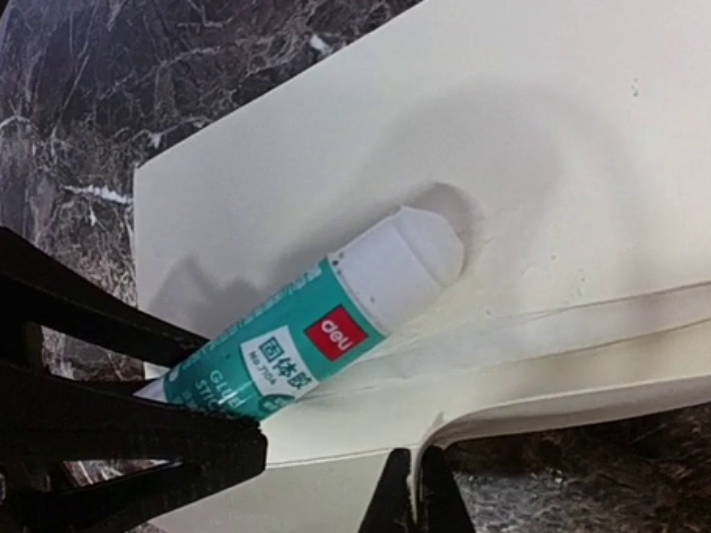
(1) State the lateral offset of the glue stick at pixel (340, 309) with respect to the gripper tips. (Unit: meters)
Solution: Left 0.016 meters
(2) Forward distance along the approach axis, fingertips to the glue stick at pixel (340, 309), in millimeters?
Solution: 26 millimeters
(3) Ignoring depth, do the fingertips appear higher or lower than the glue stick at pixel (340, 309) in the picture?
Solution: Lower
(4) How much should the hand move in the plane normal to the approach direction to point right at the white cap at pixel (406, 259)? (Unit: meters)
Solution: Left 0.002 meters, then up 0.027 meters
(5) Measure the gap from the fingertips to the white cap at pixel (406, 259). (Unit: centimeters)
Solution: 4.3 centimeters
